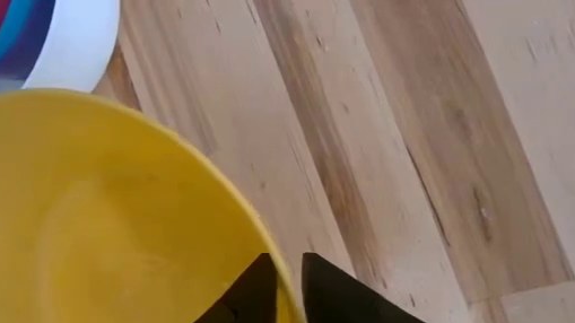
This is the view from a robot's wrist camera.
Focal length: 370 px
**Question:** left/right distance from the fingertips to the yellow bowl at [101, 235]
(Unit: inches) Number only. Use signs: + is right.
**Answer:** -3

